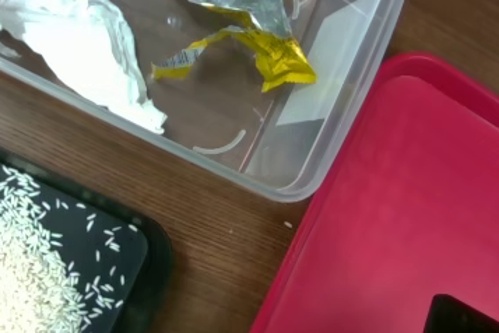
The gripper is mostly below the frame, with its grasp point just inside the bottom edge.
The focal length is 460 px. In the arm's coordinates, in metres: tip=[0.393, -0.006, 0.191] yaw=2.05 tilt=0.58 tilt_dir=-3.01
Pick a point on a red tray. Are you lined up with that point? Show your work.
Red tray: pixel (464, 210)
Where the gripper would land: (138, 237)
Offset right in the image ≈ 0.246 m
Offset up in the image ≈ 0.019 m
Image right, in the arm's axes = (cos(yaw), sin(yaw)) = (cos(2.05), sin(2.05)) = (-0.461, 0.887)
Image up, in the arm's axes = (-sin(yaw), cos(yaw)) = (-0.887, -0.461)
Move = offset right × image right + offset up × image up = 0.246 × (-0.461, 0.887) + 0.019 × (-0.887, -0.461) = (-0.130, 0.209) m
Goal = tip + move = (0.393, -0.006) + (-0.130, 0.209) = (0.263, 0.203) m
Length of the move = √((-0.130)² + 0.209²) = 0.246 m
Lined up (within 0.02 m)? 0.246 ≥ 0.02, so no
